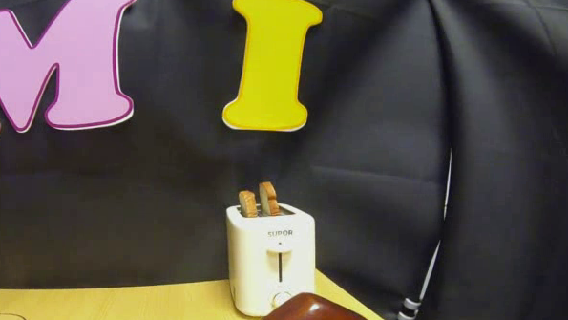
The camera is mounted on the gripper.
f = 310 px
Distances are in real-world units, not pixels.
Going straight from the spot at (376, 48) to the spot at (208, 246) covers 56.7 cm.
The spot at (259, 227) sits 41.7 cm from the camera.
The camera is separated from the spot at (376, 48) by 58.0 cm.
